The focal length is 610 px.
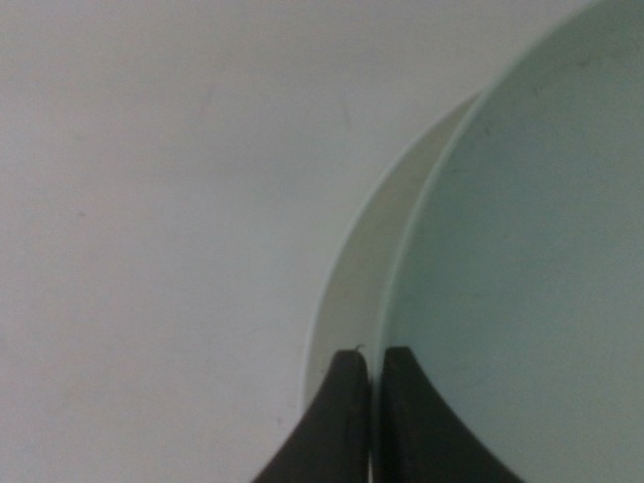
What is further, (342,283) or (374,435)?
(342,283)

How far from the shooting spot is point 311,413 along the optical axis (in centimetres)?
9.1

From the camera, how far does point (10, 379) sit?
0.149 metres

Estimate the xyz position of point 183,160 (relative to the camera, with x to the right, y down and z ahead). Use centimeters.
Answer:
(-3.5, -2.0, 15.6)

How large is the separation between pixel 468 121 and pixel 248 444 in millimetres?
104

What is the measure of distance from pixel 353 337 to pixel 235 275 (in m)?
0.037

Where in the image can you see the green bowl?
(595, 255)

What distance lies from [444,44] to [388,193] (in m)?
0.044

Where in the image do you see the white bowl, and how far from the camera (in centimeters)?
(356, 290), 16.7 centimeters

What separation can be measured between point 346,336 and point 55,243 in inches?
3.02

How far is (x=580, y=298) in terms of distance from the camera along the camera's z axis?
154mm

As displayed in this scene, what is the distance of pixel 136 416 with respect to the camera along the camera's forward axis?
0.509ft

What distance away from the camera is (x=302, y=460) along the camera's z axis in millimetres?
78

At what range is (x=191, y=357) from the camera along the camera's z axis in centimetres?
15.8

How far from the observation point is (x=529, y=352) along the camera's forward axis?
0.153 metres

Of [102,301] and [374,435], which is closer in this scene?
[374,435]

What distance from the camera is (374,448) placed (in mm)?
108

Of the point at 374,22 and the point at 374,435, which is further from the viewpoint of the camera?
the point at 374,22

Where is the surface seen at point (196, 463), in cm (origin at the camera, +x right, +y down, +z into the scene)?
(-3.2, 5.7, 15.9)
